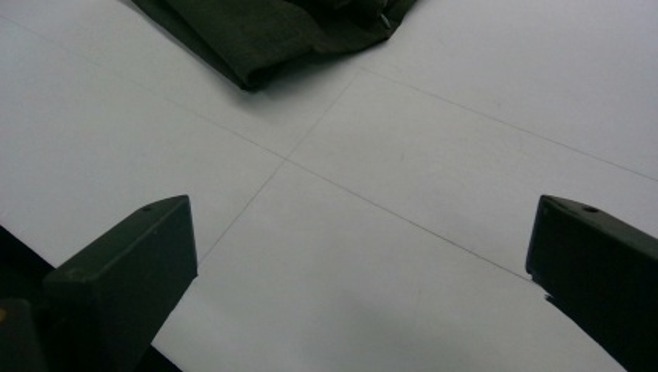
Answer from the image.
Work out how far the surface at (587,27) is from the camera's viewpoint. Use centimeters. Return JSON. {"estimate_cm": 26.3}
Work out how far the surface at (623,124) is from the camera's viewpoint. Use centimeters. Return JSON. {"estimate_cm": 21.0}
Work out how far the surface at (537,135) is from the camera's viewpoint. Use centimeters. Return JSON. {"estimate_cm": 20.5}
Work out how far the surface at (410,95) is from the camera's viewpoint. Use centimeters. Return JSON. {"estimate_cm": 22.2}
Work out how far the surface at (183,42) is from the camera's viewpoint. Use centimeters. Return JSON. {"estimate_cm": 24.7}
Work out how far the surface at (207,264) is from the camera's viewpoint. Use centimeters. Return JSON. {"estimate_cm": 16.1}
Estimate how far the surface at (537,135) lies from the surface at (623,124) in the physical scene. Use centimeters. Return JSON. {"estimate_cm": 5.8}
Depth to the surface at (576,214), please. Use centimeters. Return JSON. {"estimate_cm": 7.8}
